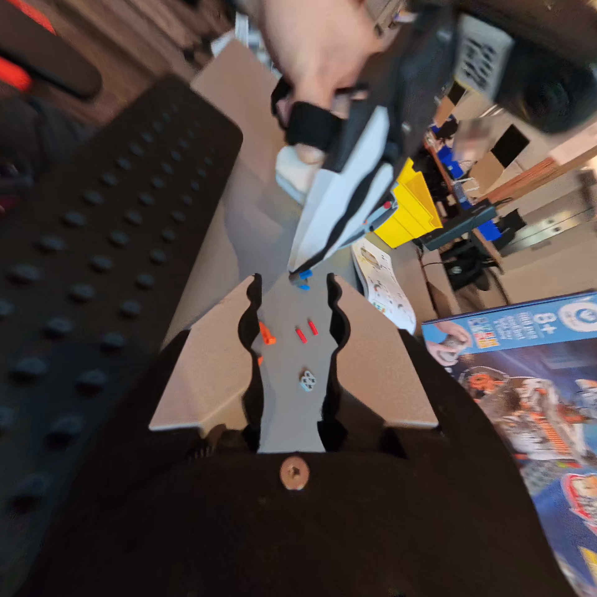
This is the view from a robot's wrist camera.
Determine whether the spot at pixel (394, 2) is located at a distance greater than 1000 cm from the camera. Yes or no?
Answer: no
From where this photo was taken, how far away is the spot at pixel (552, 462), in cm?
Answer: 28.1 cm
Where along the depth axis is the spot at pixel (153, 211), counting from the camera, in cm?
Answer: 18.9 cm
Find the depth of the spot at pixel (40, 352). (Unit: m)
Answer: 0.119 m
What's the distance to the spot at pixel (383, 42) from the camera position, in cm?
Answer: 15.0 cm
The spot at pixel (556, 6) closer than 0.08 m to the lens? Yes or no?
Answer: no
